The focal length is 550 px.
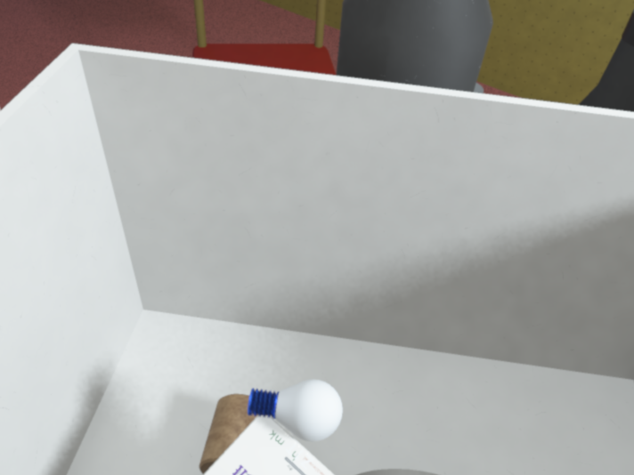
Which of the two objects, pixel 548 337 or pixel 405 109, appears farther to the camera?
pixel 548 337

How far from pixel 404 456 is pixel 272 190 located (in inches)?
7.76

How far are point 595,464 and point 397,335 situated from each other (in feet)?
0.518

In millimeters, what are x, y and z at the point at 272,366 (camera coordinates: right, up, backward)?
(-33, -96, -412)

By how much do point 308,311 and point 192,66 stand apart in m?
0.202

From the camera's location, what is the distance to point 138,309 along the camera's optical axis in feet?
1.418

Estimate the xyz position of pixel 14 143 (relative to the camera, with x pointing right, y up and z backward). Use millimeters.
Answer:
(-136, 42, -250)

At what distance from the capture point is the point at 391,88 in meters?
0.285

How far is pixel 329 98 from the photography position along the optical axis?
0.293 metres

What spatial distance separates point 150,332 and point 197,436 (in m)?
0.097

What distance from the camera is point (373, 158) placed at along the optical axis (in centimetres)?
31.6

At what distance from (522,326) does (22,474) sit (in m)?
0.328

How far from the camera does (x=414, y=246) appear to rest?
14.09 inches

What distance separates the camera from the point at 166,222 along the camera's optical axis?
37.3cm

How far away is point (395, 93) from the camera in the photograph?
0.941ft

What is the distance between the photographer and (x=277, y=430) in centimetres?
27.3

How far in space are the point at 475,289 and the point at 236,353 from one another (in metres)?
0.182

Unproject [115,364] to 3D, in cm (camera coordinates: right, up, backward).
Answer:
(-14.6, -9.2, -40.0)

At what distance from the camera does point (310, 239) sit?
0.366m
